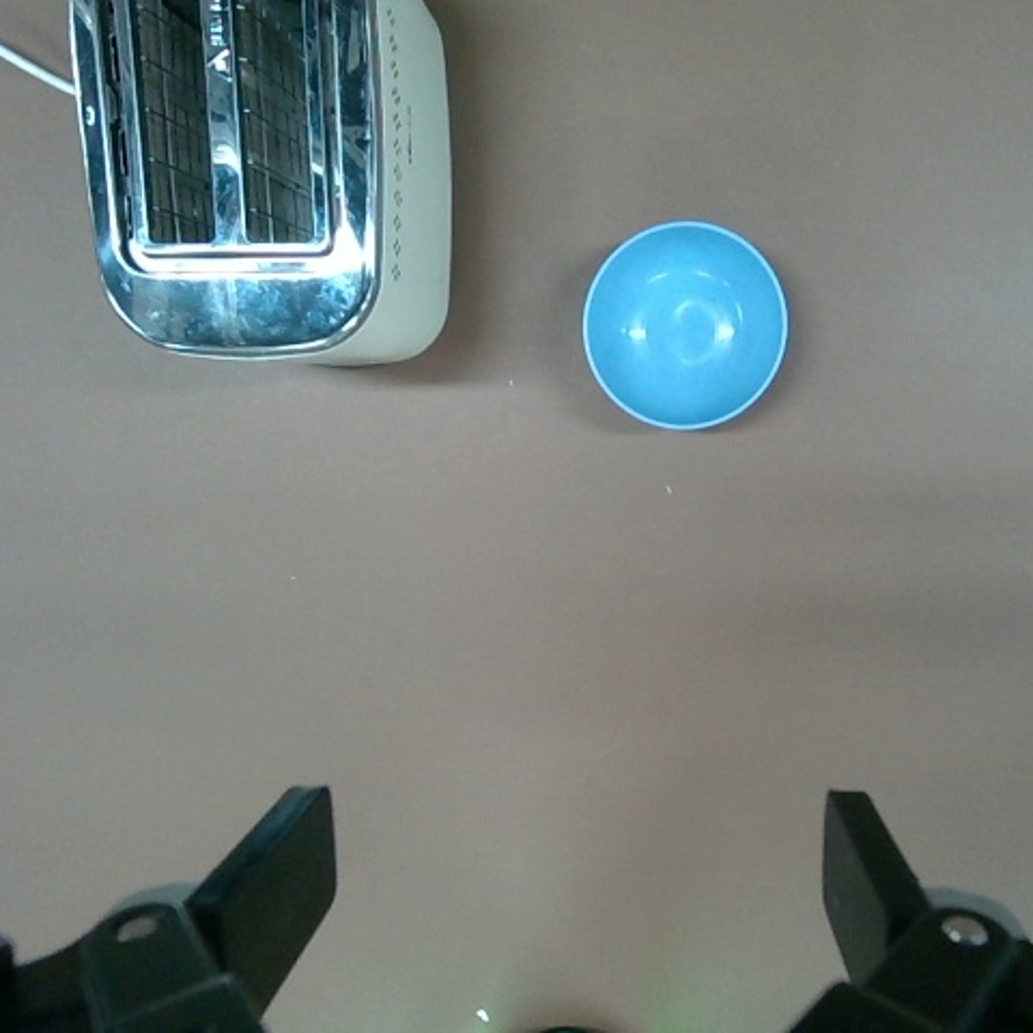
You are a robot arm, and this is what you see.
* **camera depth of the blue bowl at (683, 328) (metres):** 0.593
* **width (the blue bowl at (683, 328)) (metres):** 0.137
